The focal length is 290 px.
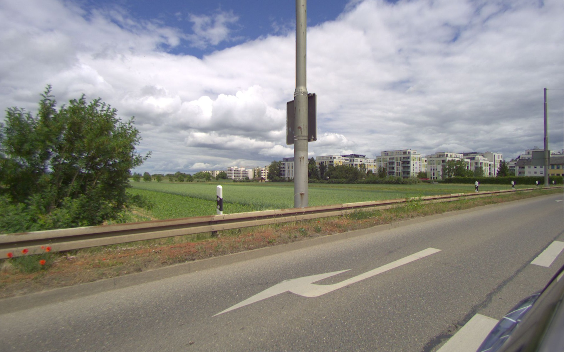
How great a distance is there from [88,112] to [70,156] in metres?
1.17

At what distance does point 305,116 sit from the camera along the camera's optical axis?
304 inches

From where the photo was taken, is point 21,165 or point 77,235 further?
point 77,235

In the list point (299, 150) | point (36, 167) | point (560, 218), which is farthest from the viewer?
point (560, 218)

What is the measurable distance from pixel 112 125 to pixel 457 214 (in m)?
11.7

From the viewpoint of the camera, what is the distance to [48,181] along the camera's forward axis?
4.43 meters

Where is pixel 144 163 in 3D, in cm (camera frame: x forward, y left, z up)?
(499, 230, 15)

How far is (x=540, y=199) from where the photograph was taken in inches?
757

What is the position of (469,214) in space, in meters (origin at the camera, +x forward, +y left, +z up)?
(11.06, -7.26, -1.53)

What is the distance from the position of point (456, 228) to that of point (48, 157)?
937cm

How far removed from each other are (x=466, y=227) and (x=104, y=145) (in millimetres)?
9084

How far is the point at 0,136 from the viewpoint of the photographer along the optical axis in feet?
14.2

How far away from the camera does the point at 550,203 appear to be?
53.8 feet

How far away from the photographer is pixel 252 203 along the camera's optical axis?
26.1 m

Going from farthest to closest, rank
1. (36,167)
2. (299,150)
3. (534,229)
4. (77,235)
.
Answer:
(77,235) → (534,229) → (299,150) → (36,167)

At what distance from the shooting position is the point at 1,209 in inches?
163

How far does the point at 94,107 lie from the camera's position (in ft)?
14.9

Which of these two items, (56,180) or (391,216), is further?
(391,216)

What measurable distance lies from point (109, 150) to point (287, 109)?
548 centimetres

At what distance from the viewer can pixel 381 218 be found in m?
8.21

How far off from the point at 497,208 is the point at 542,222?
13.7 feet

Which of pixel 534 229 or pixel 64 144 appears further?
pixel 534 229

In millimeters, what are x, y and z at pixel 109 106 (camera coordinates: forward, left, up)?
(4316, 2495, 940)
